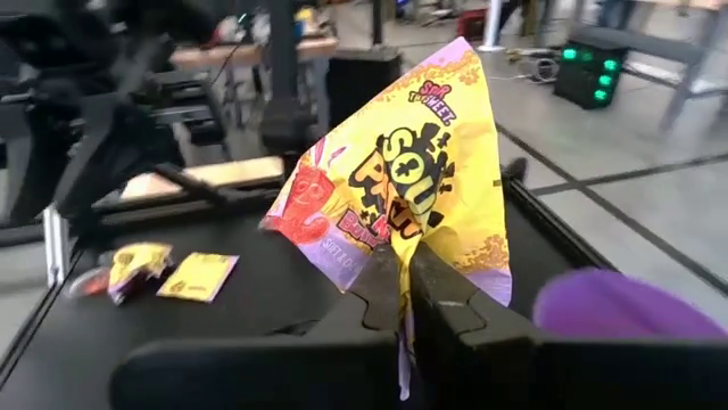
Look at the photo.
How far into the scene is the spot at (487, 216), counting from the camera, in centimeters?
11.0
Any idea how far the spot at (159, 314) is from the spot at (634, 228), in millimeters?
2099
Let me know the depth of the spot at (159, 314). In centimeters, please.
47.0
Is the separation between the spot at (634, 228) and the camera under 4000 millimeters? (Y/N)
Y.
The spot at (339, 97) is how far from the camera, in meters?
2.791
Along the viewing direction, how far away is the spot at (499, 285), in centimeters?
11.0
